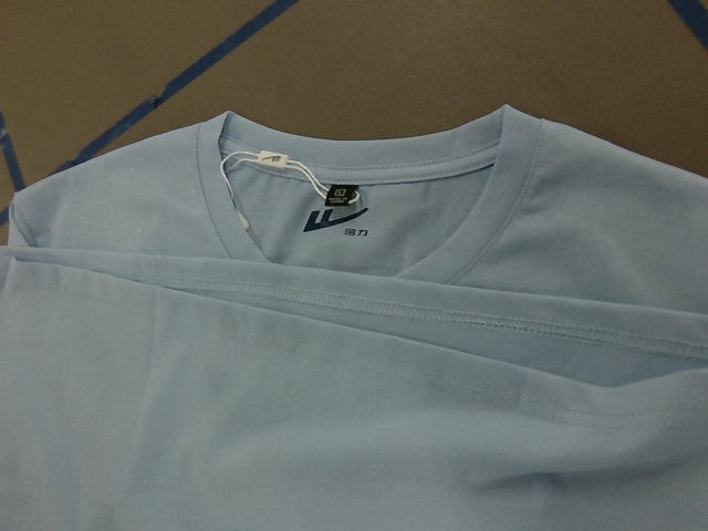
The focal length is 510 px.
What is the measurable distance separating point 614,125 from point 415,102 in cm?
9.7

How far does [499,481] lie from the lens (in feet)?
0.781

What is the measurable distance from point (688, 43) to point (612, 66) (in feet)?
0.106

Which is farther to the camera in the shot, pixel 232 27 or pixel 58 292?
pixel 58 292

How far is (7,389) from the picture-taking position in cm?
34.8

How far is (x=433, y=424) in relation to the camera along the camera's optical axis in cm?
25.1

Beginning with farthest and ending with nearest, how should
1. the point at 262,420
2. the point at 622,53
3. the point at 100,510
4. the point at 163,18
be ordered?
the point at 163,18 → the point at 100,510 → the point at 262,420 → the point at 622,53

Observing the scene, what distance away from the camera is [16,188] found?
0.367 m

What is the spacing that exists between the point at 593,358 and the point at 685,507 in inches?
2.71

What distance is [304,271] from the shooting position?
282 millimetres

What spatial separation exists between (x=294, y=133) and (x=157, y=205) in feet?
0.331

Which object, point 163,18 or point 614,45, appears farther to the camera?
point 163,18

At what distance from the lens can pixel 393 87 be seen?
0.277 m

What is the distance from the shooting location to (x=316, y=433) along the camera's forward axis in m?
0.270

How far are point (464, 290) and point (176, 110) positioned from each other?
0.213 m

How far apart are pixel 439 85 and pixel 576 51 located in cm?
6.7

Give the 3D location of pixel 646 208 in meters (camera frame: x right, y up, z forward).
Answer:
(0.130, 0.025, 0.228)

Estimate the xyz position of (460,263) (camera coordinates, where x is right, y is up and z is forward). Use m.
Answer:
(0.052, 0.000, 0.255)

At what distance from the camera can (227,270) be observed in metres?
0.299

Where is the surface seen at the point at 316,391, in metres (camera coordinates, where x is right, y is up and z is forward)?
(-0.021, -0.068, 0.273)

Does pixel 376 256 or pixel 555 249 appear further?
pixel 376 256

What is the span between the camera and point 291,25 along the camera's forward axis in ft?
0.989

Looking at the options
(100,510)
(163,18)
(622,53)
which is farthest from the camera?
(163,18)
